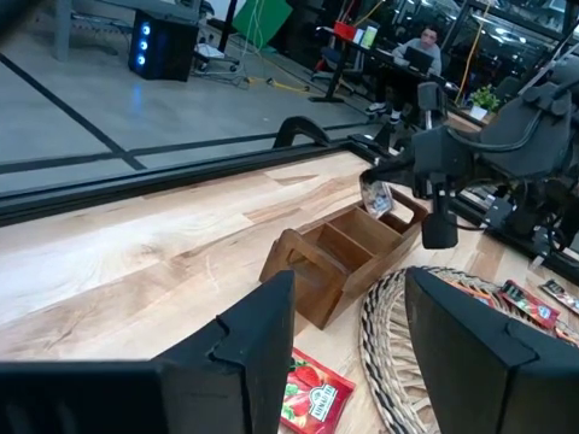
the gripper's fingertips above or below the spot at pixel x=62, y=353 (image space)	Above
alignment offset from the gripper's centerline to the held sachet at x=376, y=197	Right 2.5 inches, then down 3.3 inches
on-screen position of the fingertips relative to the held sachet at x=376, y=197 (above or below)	Below
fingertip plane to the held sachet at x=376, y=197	14.8 inches
